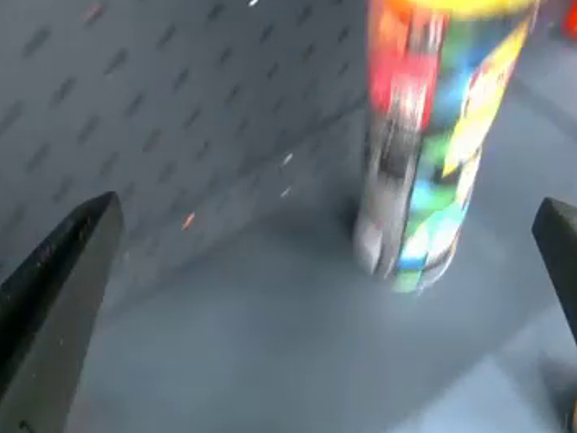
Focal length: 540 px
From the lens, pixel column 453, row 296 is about 32.1 centimeters away.
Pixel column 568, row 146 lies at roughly 37.6 centimeters from the camera.
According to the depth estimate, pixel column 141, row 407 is 29.7 centimeters from the camera.
